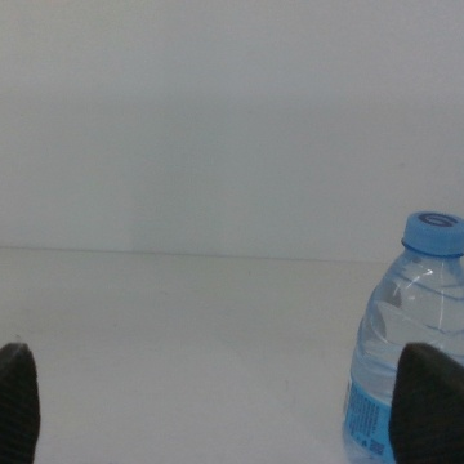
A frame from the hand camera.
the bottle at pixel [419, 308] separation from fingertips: 21 cm
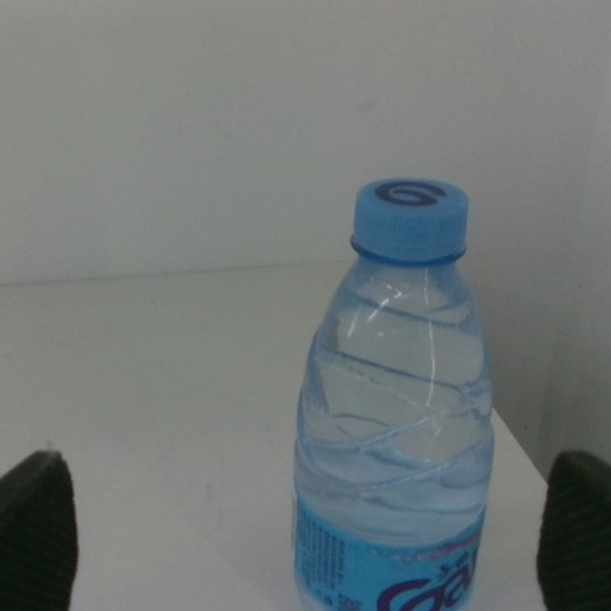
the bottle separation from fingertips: 10 cm
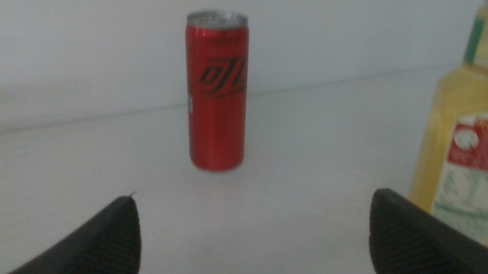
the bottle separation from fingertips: 18 cm
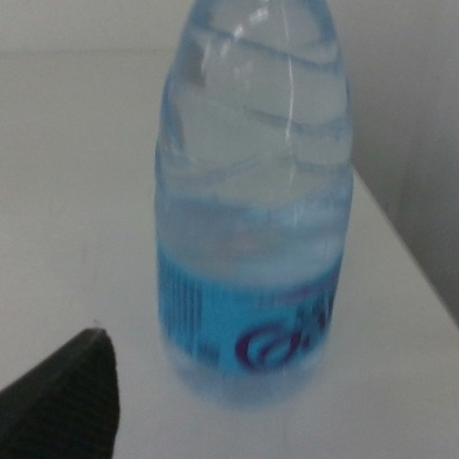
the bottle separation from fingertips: 7 cm
